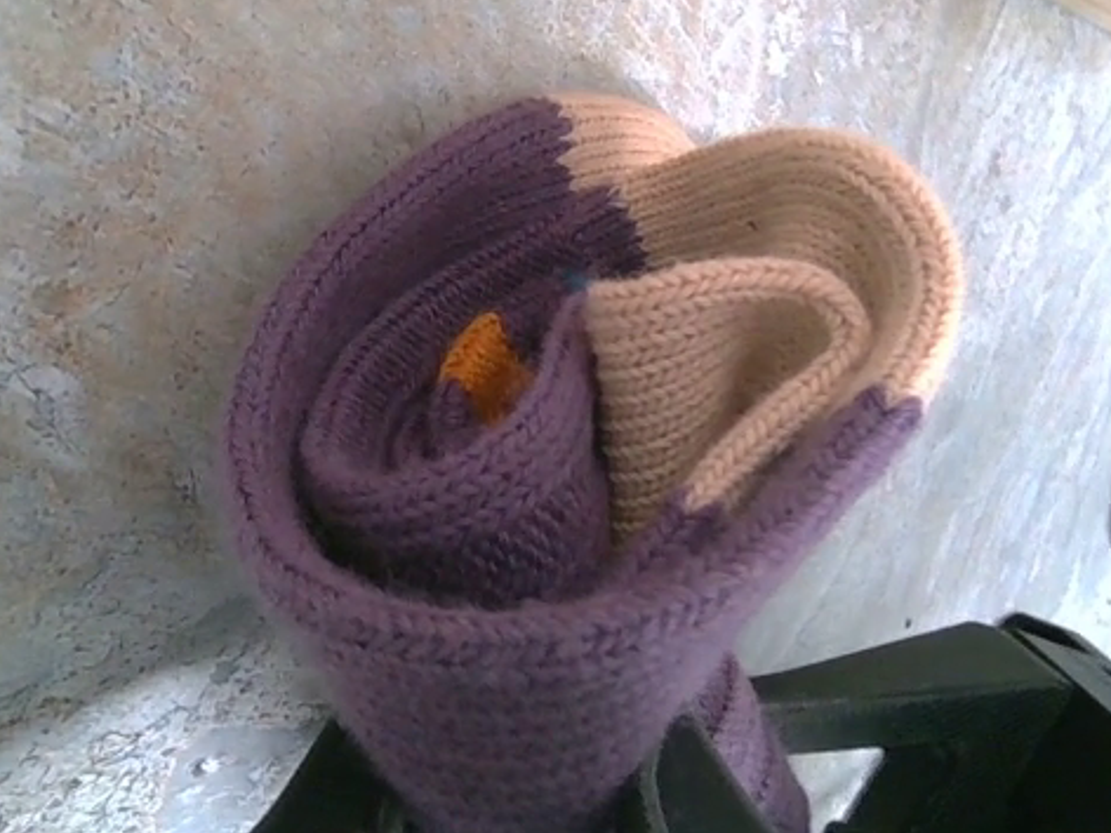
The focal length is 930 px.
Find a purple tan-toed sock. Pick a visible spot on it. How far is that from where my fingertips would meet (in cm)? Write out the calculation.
Where the fingertips would meet: pixel (506, 674), depth ≈ 9.6 cm
Purple tan-toed sock: pixel (573, 387), depth ≈ 8.7 cm
Ahead = object depth − fingertip depth = 8.7 − 9.6 = -0.9 cm
Right of the fingertips ≈ 0.6 cm
Down from the fingertips ≈ -3.0 cm
Distance = √(ahead² + right² + down²) = √((-0.9)² + 0.6² + (-3.0)²) = 3.2 cm
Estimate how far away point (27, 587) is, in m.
0.085
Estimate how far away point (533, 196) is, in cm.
10.3
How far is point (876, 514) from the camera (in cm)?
20.4
